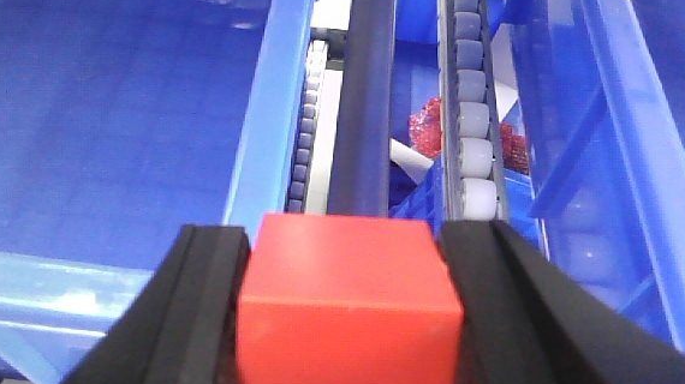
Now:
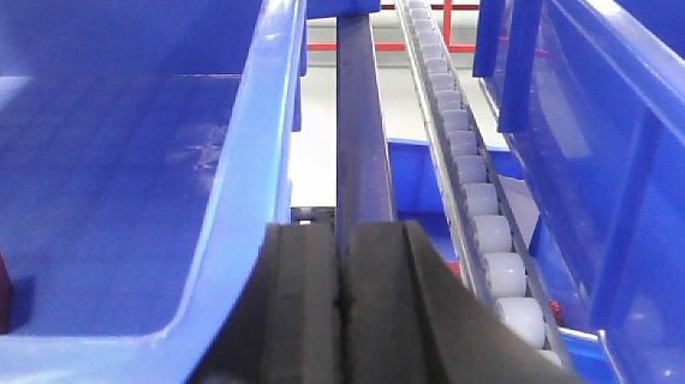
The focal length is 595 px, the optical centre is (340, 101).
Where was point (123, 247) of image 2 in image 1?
[159, 100]
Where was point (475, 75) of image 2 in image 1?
out of view
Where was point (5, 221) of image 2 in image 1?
[58, 63]
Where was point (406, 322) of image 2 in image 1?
on the gripper
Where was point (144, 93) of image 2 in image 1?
out of view
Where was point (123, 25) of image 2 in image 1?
out of view
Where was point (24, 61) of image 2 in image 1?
out of view
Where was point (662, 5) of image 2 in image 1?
out of view
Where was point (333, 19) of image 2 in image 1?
out of view
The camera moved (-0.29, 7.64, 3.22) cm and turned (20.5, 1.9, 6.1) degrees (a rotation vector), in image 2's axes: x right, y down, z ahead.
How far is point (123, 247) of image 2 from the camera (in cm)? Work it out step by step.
In image 1: (159, 100)
Lens distortion: small
Without the rotation = (159, 100) rotated by (-20.5, -1.9, -6.1) degrees = (136, 346)
Parallax in y = 346 - 247 = 99 px
Pixels from centre = 346 - 101 = 245 px
Depth = (focal length * move down - pixels from centre * move ahead) / parallax = (595 * 7.64 - 245 * 3.22) / 99 = (4545.8 - 788.9) / 99 = 3756.9 / 99 = 37.9 cm
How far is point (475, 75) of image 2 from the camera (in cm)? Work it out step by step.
In image 1: out of view, so can't triangulate
Estimated depth ≈ 56.5 cm
